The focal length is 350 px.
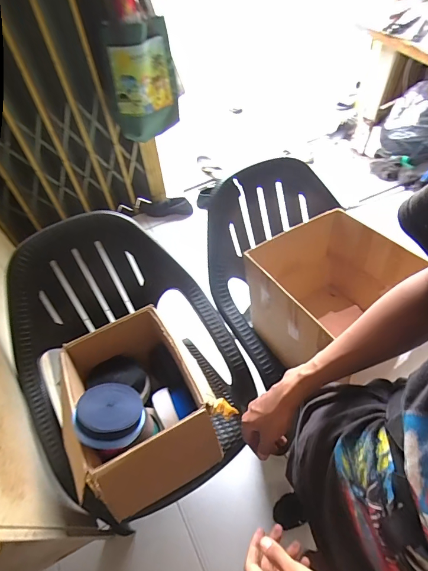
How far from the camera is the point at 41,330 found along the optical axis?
3.201 ft

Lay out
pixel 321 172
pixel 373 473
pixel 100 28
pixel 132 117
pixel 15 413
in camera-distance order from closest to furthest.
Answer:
pixel 373 473
pixel 15 413
pixel 100 28
pixel 132 117
pixel 321 172

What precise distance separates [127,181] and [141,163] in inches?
4.96

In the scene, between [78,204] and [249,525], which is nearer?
[249,525]

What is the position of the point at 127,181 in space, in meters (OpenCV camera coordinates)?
(-0.427, -0.518, 1.731)

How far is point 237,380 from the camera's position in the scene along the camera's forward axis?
100.1cm

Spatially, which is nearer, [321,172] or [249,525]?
[249,525]

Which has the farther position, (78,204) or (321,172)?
(321,172)

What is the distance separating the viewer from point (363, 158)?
2.11 metres

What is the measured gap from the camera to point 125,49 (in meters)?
1.22

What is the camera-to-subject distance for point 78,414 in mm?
726

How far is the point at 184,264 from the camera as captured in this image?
2001mm

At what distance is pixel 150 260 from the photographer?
105.7 centimetres

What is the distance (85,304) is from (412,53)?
1.66 meters

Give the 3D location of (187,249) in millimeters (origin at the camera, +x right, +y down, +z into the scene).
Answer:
(-150, -204, 1994)

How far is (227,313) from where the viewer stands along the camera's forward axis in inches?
41.01

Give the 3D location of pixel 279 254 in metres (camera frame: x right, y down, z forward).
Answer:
(0.206, -0.098, 1.097)

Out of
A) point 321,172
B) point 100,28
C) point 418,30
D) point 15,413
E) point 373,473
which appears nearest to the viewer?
point 373,473

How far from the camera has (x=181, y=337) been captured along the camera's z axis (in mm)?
1185

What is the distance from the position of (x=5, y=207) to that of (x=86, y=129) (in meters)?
0.49

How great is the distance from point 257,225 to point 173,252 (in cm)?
91.9

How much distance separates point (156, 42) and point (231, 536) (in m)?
1.67

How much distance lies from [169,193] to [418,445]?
2.00 m
